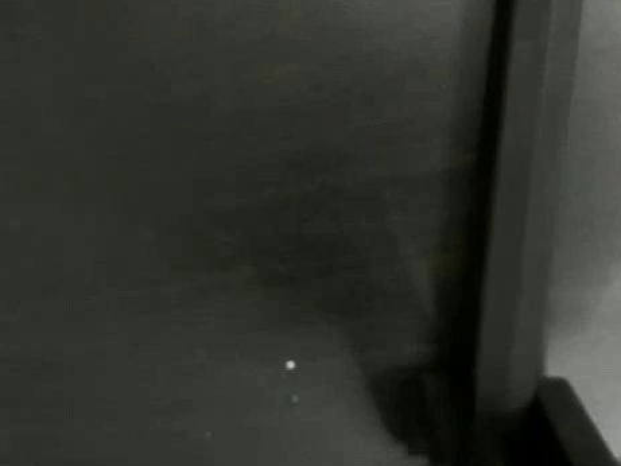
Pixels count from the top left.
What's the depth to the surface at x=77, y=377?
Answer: 17.2 centimetres
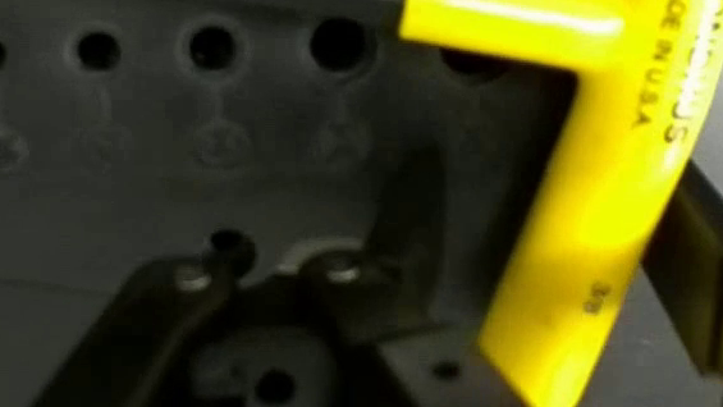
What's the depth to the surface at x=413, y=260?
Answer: 12.9 centimetres
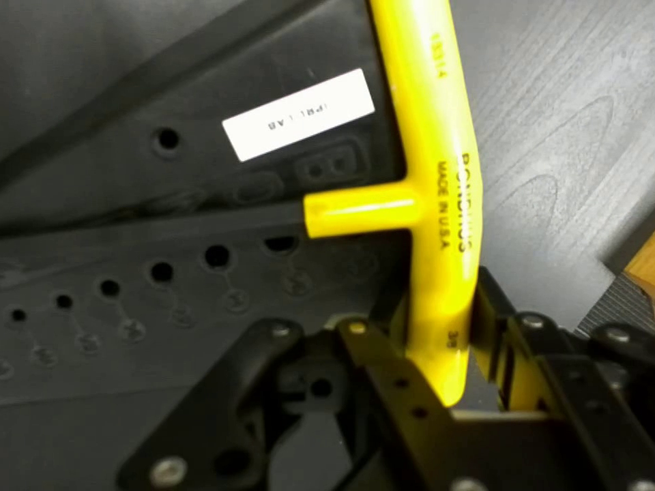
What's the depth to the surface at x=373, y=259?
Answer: 15.4 centimetres
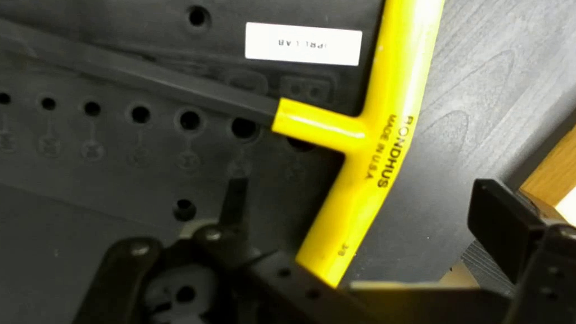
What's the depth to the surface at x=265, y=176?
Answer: 16.1 centimetres
